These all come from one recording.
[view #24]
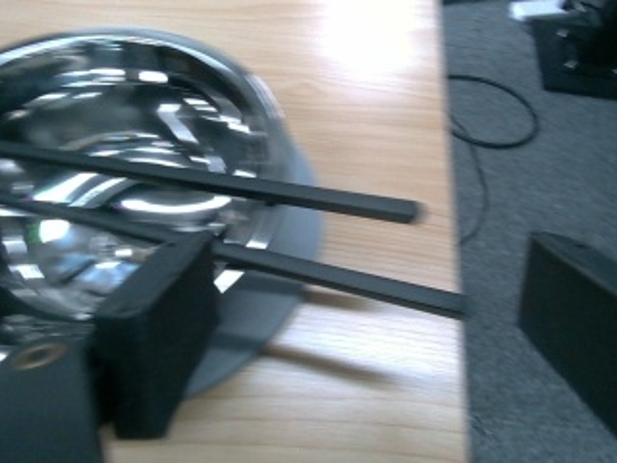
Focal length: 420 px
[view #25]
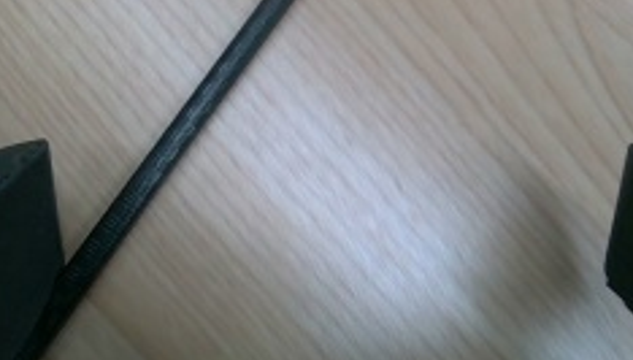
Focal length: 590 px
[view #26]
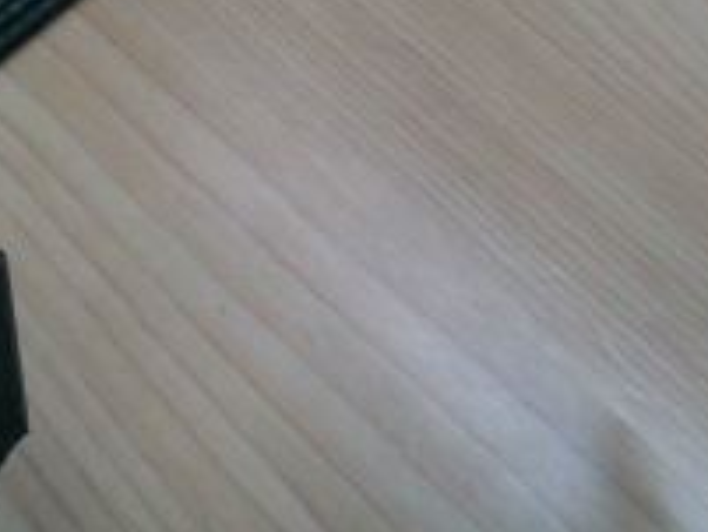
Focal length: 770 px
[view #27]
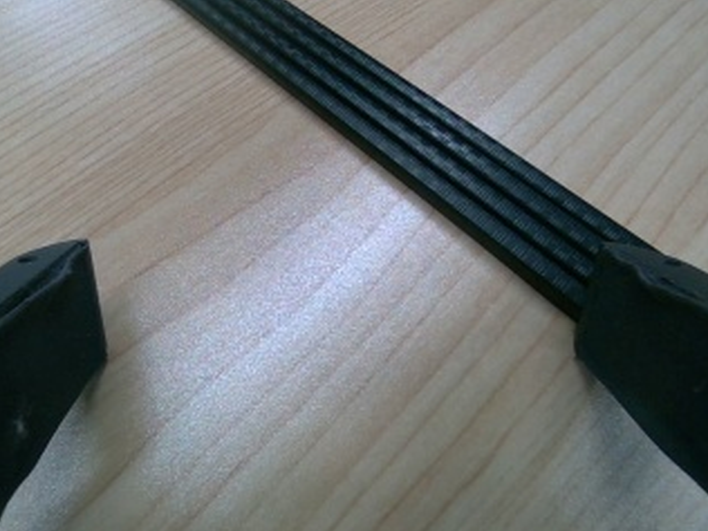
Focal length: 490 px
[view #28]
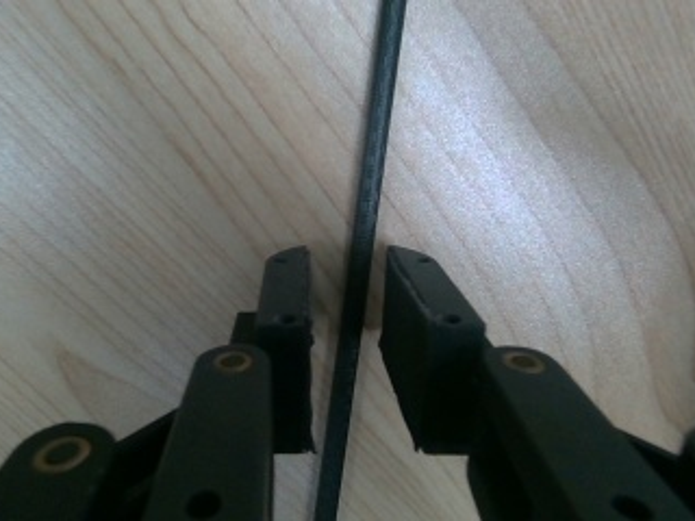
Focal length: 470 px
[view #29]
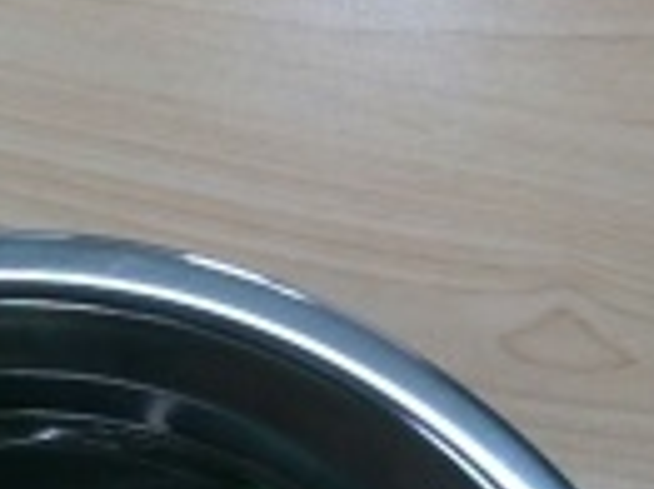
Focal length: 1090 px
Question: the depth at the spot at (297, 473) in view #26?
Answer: about 0.132 meters

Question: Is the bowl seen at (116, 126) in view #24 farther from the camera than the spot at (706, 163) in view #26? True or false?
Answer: true

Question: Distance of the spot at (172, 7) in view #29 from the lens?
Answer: about 0.200 meters

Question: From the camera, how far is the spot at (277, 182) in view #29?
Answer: about 0.184 meters

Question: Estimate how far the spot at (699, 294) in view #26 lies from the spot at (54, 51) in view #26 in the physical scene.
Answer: about 0.146 meters

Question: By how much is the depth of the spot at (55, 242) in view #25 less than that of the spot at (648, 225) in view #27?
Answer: 0.028 meters

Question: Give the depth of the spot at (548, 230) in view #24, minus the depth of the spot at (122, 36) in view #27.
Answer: 0.800 meters

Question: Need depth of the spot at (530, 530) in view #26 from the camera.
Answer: about 0.126 meters

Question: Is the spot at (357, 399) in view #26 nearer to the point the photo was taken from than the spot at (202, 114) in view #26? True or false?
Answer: true

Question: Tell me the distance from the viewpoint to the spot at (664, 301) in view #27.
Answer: about 0.072 meters

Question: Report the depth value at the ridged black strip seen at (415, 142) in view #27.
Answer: about 0.112 meters

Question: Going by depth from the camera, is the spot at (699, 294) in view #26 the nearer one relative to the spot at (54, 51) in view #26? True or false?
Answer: true

